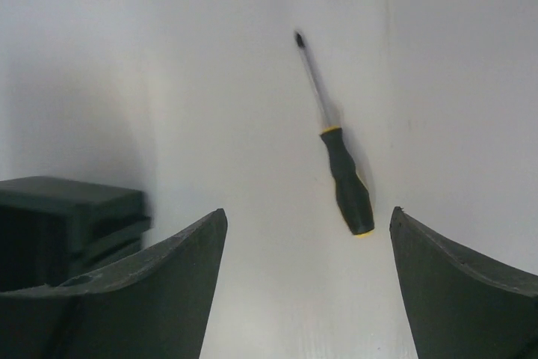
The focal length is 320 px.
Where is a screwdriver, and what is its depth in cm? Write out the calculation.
Position in the image: (351, 191)
Edge pixels: (297, 31), (365, 235)
Span in pixels = √((365 - 297)² + (235 - 31)²) = 215 px
True span ≈ 15.7 cm
Depth = focal length × true span / span in pixels = 320 × 15.7 / 215 = 23.4 cm
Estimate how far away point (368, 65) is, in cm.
23.5
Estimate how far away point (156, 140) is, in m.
0.262
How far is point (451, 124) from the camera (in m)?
0.237
